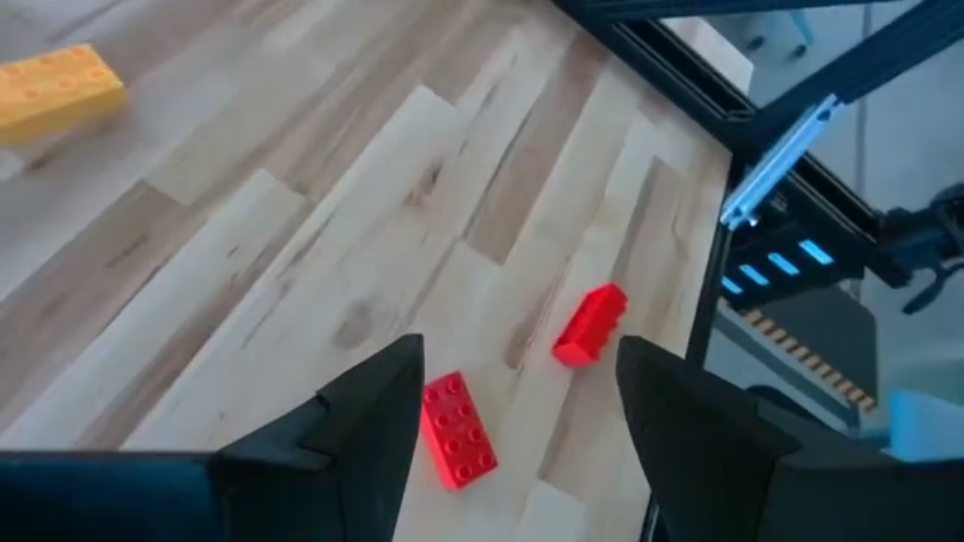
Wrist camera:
If the photo were rotated 180 degrees, which side of the yellow block seen at x=62, y=88 would the red block seen at x=454, y=431 be on, left or right?
Left.
A bar sliding in from the right side of the image would reach which one last, the yellow block seen at x=62, y=88 or the red block seen at x=454, y=431?
The yellow block.
After rotating the image 180 degrees, would the red block seen at x=454, y=431 be shown higher than the yellow block seen at x=62, y=88?
Yes.
